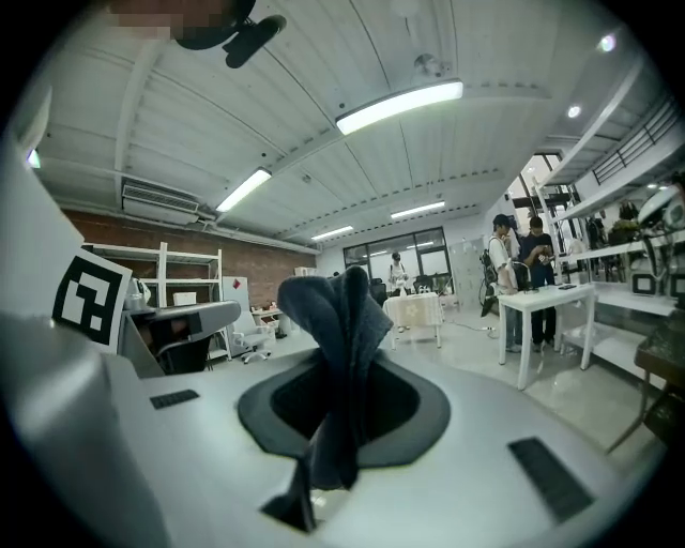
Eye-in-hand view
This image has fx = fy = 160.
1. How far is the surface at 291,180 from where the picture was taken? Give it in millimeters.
2404 millimeters
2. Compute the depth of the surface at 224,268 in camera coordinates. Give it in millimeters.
3115 millimeters
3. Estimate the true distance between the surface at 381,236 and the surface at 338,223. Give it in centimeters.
147.6 centimeters
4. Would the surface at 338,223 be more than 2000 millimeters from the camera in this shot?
yes
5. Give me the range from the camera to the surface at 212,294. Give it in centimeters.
265.8 centimeters
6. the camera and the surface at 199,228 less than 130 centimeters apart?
no
